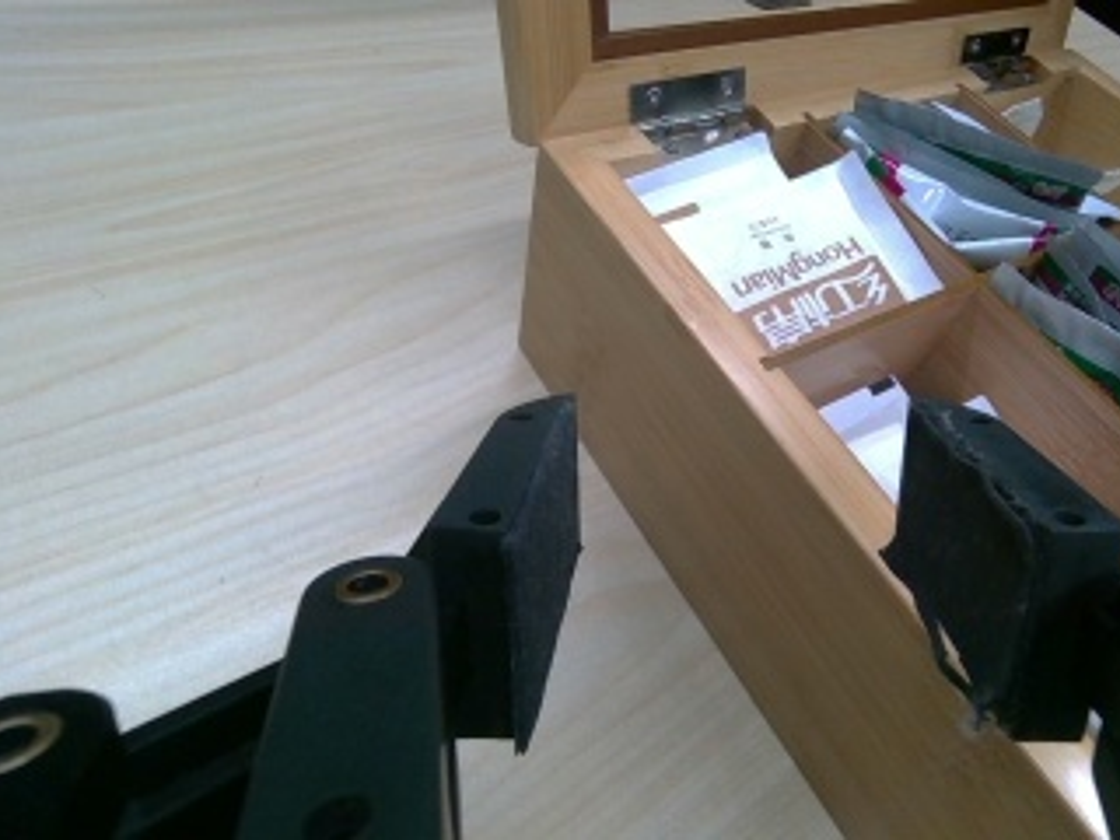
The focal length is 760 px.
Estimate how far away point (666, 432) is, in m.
0.177
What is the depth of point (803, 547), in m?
0.148
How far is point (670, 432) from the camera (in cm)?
17.6
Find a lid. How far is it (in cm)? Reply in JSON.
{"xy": [589, 47], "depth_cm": 18.0}
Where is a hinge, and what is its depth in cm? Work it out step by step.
Pixel: (687, 110)
Endpoints: (685, 80), (695, 149)
Apparent size = √((695 - 685)² + (149 - 80)²) = 70 px
Actual size ≈ 1.9 cm
Depth = focal length × actual size / apparent size = 760 × 1.9 / 70 = 20.6 cm
